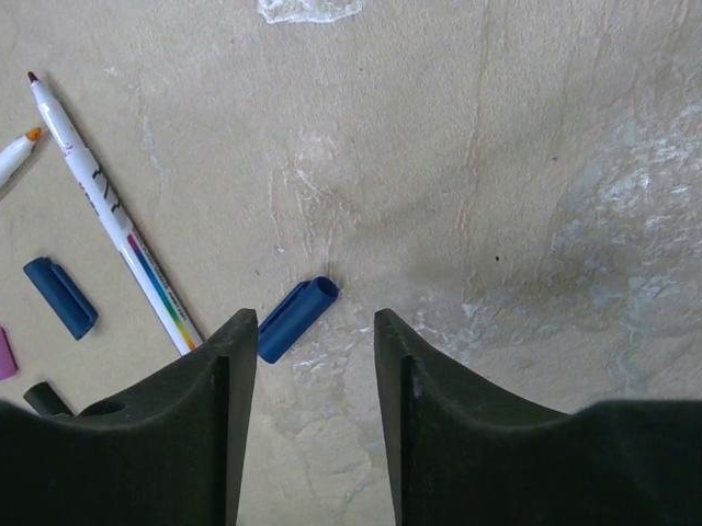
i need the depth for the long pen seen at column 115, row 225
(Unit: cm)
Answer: About 18 centimeters.
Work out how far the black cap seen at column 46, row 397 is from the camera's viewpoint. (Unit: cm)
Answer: About 25 centimeters.
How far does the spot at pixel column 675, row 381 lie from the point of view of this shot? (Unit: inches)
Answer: About 6 inches.
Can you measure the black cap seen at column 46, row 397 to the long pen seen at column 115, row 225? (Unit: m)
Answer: About 0.13 meters.
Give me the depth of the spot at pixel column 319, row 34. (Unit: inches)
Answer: About 6 inches.
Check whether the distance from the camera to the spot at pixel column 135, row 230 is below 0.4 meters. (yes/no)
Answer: Yes.
